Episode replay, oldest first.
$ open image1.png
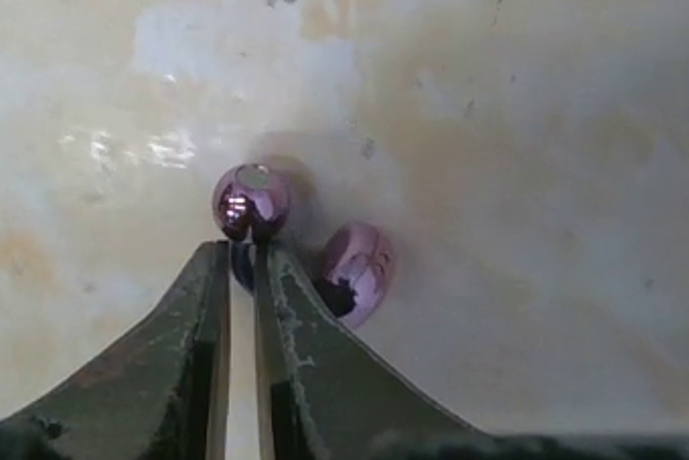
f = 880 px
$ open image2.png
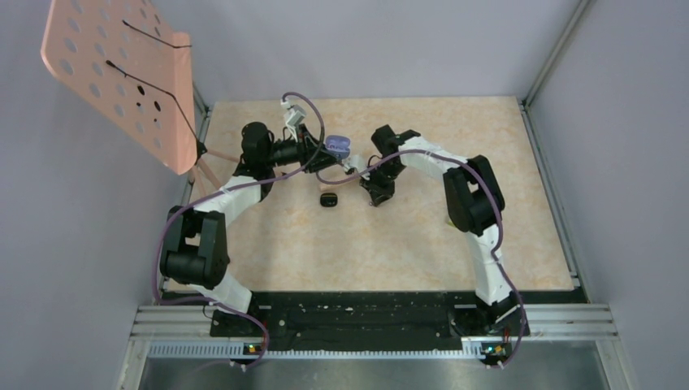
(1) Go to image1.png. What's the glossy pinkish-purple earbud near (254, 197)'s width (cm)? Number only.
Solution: 1.3
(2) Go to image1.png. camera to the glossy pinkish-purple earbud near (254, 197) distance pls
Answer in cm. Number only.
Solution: 14.5
